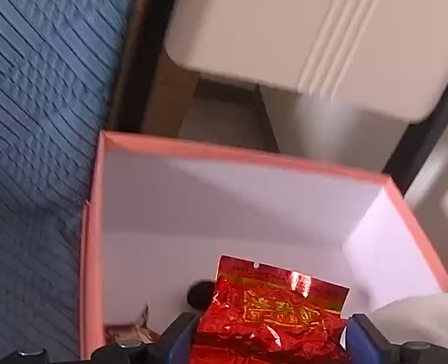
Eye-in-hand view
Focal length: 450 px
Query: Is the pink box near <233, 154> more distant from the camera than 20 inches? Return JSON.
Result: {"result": false}
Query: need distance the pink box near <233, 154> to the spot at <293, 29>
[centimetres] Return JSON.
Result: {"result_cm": 12.4}
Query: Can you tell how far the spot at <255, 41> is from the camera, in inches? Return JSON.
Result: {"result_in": 14.7}
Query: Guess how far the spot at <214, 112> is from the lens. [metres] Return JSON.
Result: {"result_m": 1.319}
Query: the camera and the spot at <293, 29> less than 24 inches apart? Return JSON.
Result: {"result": true}
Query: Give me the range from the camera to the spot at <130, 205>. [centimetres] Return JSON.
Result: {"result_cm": 42.1}
